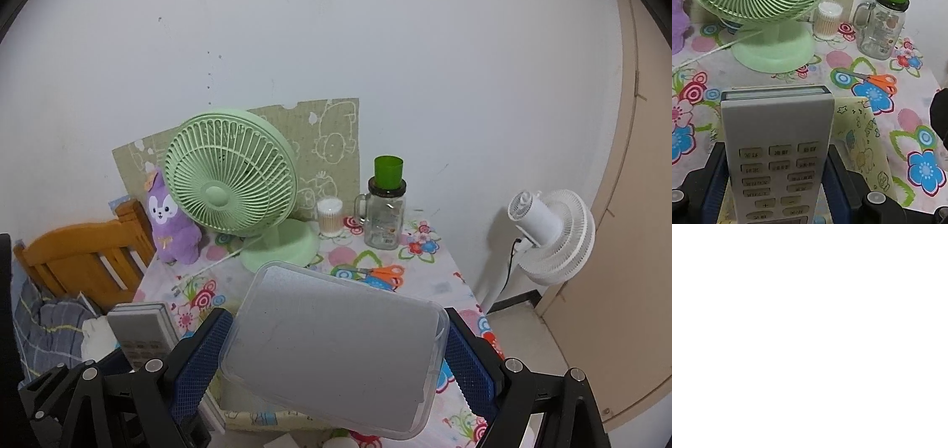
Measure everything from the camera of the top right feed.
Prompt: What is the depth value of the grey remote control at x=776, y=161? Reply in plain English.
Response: Close to 10.3 cm.

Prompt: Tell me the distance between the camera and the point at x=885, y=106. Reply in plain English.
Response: It's 45.4 cm away.

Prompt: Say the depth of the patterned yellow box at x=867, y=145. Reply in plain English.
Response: Maybe 31.1 cm.

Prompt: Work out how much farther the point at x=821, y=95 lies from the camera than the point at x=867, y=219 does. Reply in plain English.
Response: It's 2.1 cm farther away.

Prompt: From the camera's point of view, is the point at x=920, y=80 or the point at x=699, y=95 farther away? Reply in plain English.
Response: The point at x=920, y=80, I'd say.

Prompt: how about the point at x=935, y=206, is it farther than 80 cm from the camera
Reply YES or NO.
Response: NO

